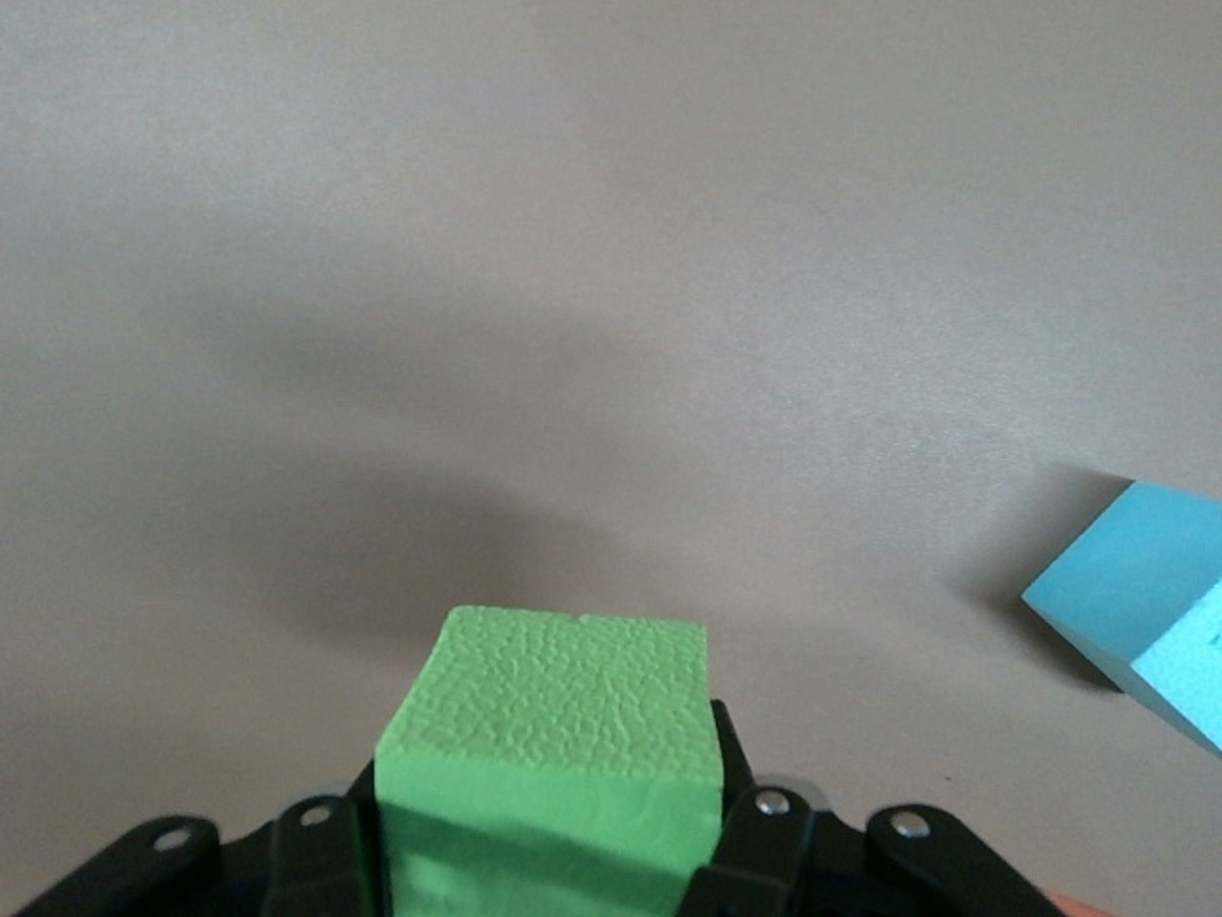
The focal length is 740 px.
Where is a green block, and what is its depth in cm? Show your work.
Pixel: (548, 755)
Edge pixels: (375, 762), (720, 762)
Span in the image = 720 - 375 = 345 px
Real span: about 5.7 cm
Depth = focal length * real span / span in the image = 740 * 5.7 / 345 = 12.2 cm
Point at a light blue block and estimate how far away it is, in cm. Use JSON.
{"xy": [1131, 593], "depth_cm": 23.2}
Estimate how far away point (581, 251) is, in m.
0.26
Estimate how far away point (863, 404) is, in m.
0.27
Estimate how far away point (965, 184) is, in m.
0.25
